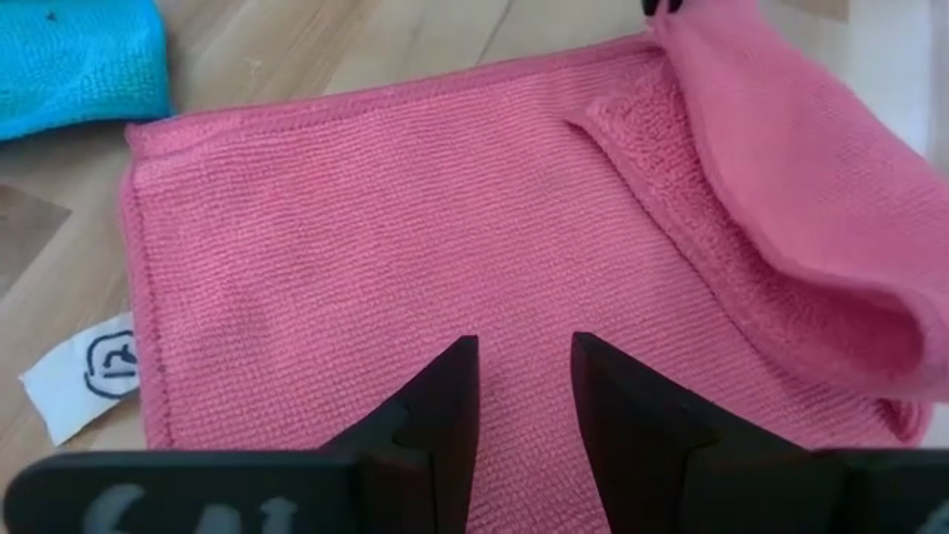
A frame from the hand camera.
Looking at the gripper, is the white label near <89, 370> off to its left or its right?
Left.

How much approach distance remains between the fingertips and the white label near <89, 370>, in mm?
Approx. 7 mm.

